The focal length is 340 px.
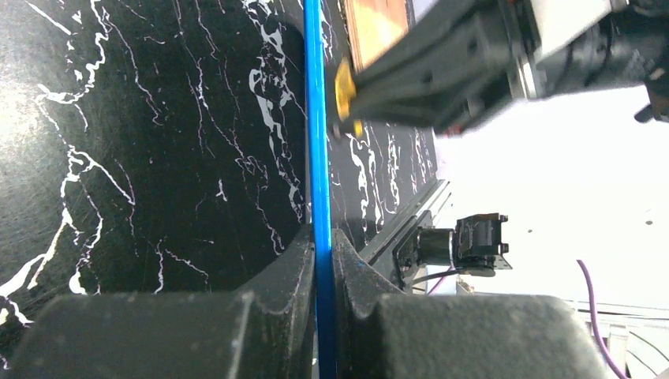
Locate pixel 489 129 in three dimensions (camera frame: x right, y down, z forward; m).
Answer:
(0.346, -0.136, 0.728)

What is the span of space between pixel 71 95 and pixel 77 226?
6.4 cm

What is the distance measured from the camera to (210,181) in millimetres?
233

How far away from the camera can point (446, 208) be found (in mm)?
794

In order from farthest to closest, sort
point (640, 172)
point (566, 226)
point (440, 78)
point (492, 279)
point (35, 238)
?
point (492, 279)
point (566, 226)
point (640, 172)
point (440, 78)
point (35, 238)

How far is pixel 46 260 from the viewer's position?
0.152 m

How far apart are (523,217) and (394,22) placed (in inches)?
20.09

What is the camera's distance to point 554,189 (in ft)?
2.312

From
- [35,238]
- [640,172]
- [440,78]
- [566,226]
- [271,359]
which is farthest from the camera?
[566,226]

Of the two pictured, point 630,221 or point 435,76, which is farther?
point 630,221

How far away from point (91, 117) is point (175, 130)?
0.048 m

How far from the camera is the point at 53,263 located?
15.5 centimetres

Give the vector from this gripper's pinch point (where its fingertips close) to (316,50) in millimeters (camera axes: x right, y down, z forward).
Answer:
(-2, -71, -22)

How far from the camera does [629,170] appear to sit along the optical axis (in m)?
0.635

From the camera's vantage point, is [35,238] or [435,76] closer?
[35,238]

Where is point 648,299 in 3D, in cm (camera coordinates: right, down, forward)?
(65.1, 21.7, 68.4)

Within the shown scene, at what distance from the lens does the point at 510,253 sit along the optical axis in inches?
20.05

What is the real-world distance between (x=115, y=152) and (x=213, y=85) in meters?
0.087

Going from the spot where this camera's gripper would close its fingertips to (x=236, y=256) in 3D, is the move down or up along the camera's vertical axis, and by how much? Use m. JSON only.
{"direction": "down", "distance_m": 0.029}

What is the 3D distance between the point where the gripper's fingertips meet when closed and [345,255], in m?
0.045

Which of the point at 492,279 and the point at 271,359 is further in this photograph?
the point at 492,279

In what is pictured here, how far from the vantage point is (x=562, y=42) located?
0.159 meters

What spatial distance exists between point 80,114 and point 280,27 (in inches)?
7.75

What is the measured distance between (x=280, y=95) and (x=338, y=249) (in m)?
0.226

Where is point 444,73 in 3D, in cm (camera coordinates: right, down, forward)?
(6.3, -6.5, 18.4)

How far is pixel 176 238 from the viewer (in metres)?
0.209

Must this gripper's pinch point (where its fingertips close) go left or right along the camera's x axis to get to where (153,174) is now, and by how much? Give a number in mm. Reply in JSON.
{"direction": "left", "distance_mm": 100}
